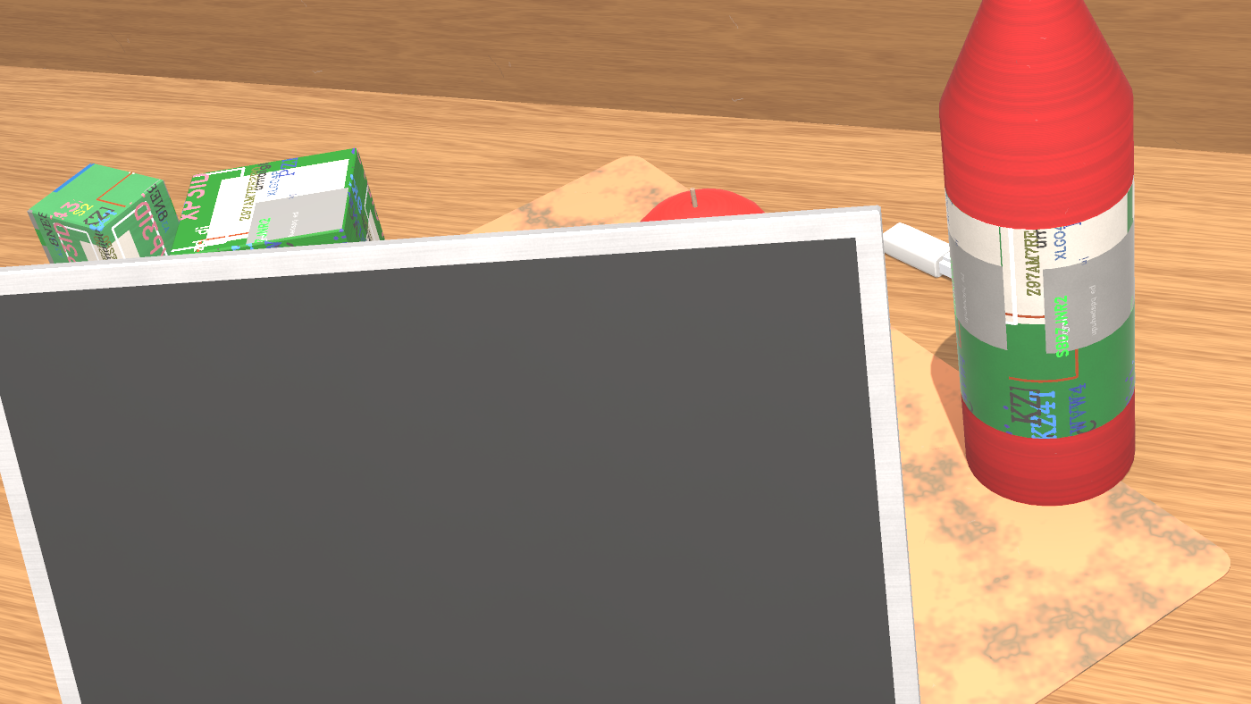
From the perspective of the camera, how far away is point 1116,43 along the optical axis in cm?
128.0

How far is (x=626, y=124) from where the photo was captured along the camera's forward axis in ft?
3.772

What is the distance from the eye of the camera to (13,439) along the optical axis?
0.734 metres

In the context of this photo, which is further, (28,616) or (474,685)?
(28,616)

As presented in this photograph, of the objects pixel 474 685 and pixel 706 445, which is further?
pixel 474 685

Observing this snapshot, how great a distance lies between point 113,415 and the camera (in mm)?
722

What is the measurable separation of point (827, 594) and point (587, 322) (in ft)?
0.452

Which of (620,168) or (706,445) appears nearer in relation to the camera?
(706,445)

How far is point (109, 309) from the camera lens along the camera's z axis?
705 mm

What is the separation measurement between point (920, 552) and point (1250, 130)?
0.605 m

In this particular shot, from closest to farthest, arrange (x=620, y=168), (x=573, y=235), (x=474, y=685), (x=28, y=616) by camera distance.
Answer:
(x=573, y=235), (x=474, y=685), (x=28, y=616), (x=620, y=168)

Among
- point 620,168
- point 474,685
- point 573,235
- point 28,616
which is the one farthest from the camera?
point 620,168

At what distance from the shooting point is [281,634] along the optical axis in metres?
0.746

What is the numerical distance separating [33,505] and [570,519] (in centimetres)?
22.0

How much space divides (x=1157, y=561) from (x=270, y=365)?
0.380 metres

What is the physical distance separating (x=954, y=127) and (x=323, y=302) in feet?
0.838

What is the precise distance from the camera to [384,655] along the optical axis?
74.2 centimetres

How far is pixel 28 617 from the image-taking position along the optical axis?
884 mm

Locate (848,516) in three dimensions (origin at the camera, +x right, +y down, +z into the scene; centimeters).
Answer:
(8.2, 6.1, 68.4)

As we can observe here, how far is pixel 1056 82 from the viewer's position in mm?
705

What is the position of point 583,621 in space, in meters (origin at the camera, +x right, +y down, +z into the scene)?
(-0.016, 0.104, 0.720)

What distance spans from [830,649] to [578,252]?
18.1cm

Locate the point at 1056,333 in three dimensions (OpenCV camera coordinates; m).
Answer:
(0.178, -0.008, 0.765)
